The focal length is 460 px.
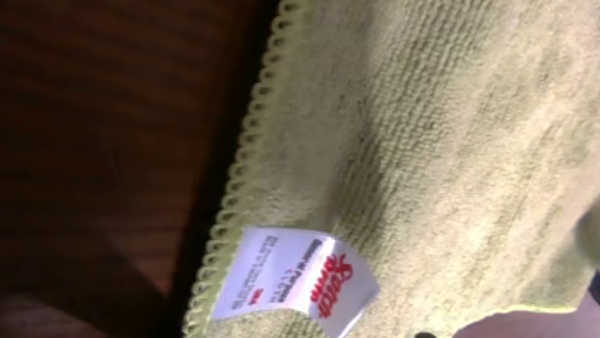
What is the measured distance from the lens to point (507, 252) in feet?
0.655

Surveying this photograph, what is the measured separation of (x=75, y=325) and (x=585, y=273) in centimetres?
31.3

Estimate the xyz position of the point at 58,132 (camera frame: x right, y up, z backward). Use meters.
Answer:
(-0.032, 0.005, -0.061)

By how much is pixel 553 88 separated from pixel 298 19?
11.9 cm

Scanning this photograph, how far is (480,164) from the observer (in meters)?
0.145

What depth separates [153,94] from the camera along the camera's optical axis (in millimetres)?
67

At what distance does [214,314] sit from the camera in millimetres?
89

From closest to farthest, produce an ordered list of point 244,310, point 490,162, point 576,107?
point 244,310 < point 490,162 < point 576,107

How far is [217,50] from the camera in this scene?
7.1 centimetres

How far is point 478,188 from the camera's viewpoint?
15.3 centimetres

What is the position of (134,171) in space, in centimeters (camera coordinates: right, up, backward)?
(-2.6, 0.0, -7.1)

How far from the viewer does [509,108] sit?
14.2cm

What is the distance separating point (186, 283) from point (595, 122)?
0.193 metres

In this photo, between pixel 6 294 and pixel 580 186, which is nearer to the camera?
pixel 6 294

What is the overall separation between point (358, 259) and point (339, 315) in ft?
0.045

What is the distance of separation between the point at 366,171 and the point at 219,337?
49 millimetres

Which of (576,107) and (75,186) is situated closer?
(75,186)

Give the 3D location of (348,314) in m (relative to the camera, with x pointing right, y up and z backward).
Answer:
(0.011, -0.033, -0.104)

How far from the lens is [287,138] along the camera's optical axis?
8.7 centimetres

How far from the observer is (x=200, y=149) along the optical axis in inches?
3.03

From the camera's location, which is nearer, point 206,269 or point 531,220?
point 206,269

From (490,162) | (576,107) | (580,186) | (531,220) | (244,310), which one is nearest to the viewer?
(244,310)

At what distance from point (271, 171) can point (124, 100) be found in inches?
1.20
